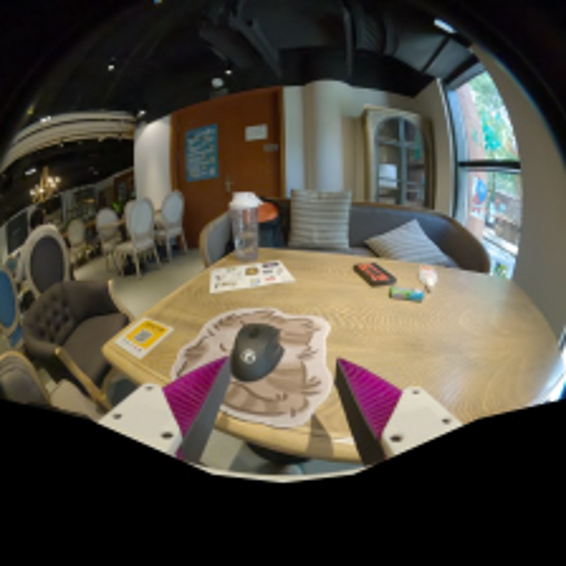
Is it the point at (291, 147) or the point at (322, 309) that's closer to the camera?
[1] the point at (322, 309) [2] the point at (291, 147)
[1] the point at (322, 309)
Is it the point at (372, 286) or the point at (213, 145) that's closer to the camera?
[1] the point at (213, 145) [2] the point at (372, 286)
[2] the point at (372, 286)
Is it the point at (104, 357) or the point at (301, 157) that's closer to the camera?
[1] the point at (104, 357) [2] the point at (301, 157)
[1] the point at (104, 357)
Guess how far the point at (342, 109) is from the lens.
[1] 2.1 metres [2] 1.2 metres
[1] 2.1 metres
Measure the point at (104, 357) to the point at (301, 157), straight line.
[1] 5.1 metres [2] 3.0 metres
[2] 3.0 metres
